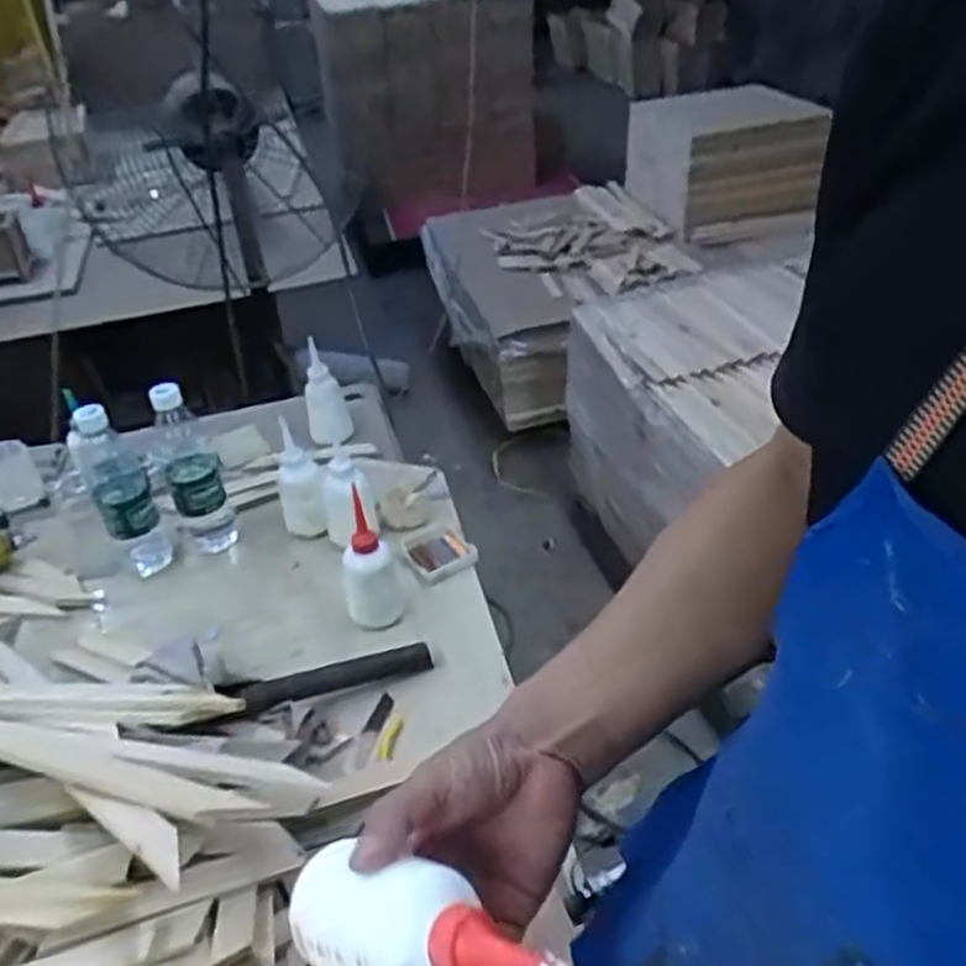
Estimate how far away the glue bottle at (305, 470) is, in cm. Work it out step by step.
Edges: (283, 418), (293, 535)
Actual span ≈ 14.9 cm
Span in the image = √((293 - 283)² + (535 - 418)²) = 117 px
Focal length ≈ 870 px
Distance from the camera = focal length × actual span / span in the image = 870 × 14.9 / 117 = 110.8 cm
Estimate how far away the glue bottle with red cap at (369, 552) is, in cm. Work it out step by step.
Edges: (352, 482), (389, 627)
Actual span ≈ 16.7 cm
Span in the image = √((389 - 352)² + (627 - 482)²) = 150 px
Distance from the camera = focal length × actual span / span in the image = 870 × 16.7 / 150 = 96.9 cm
